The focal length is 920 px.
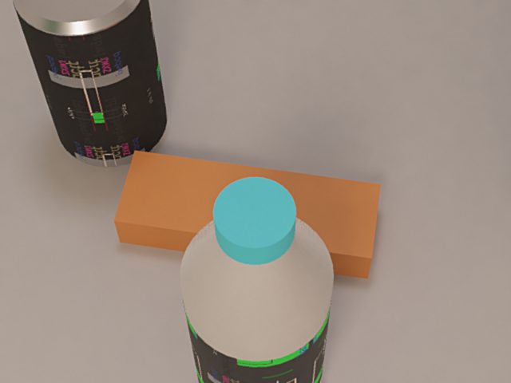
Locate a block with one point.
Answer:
(193, 187)

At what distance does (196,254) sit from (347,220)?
145 mm

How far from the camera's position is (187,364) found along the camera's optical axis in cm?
47.4

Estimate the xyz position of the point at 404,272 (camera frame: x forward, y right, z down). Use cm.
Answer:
(50.0, 8.1, 4.4)

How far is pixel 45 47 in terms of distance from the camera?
452 millimetres

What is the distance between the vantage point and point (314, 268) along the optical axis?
0.36 meters

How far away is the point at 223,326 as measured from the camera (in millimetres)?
357

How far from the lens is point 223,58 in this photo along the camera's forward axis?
58.2cm

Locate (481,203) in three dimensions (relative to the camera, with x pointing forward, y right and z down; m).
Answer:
(0.522, 0.129, 0.007)

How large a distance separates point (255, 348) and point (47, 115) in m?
0.26

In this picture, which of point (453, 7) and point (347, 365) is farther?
point (453, 7)

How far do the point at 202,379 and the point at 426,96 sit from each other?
0.776ft

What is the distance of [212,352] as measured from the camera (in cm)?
37.9

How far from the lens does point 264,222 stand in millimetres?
331

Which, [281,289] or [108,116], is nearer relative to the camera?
[281,289]

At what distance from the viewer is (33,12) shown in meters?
0.44

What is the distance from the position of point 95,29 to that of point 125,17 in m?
0.02

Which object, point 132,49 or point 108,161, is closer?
point 132,49
